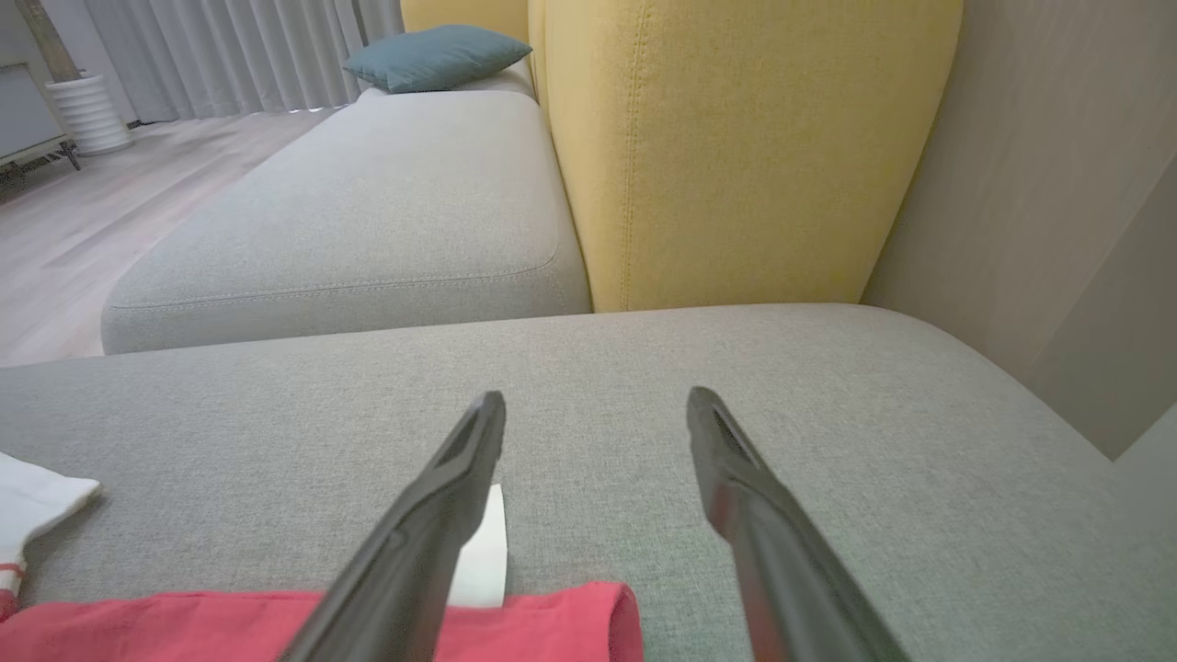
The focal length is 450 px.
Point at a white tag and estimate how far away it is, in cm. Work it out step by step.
Location: (484, 552)
Opposite edges: (473, 607), (503, 496)
Size in pixels = √((503 - 473)² + (607 - 496)²) = 115 px
Actual size ≈ 4.9 cm
Distance from the camera = focal length · actual size / size in pixels = 450 · 4.9 / 115 = 19.2 cm
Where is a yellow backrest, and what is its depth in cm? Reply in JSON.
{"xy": [736, 138], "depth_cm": 37.6}
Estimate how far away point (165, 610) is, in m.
0.17
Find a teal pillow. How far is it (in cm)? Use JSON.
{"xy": [433, 56], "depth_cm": 131.9}
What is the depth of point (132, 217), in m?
1.57
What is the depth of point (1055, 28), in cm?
30.9
